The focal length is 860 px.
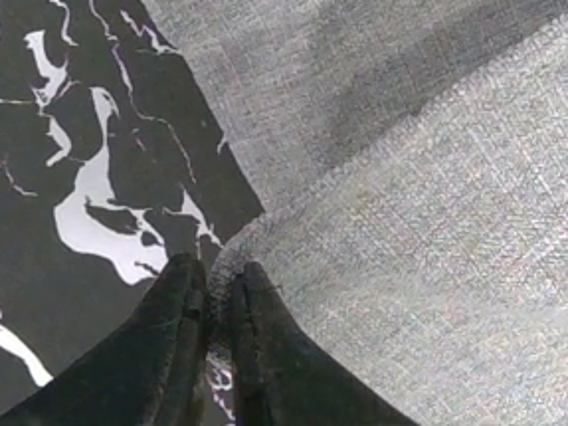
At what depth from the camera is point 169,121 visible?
0.203 m

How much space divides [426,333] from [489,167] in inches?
1.82

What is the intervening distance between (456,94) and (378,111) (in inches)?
0.80

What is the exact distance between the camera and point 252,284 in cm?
12.5

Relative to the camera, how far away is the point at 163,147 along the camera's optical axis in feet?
0.681

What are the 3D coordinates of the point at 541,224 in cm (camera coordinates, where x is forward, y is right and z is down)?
(19.1, 5.6, 0.2)

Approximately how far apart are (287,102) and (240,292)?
8.1 cm

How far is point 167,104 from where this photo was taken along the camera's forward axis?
0.660 feet

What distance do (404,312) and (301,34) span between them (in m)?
0.069

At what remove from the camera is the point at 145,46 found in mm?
194

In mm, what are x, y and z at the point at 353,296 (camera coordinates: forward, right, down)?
(204, 16, 19)

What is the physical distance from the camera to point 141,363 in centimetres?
9.4

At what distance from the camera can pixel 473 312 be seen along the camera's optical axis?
20.4 cm

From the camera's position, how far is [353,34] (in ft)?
0.603

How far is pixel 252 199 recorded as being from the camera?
0.211m

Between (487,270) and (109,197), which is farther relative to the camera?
(109,197)

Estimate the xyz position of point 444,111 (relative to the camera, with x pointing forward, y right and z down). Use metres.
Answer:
(0.179, 0.033, -0.021)
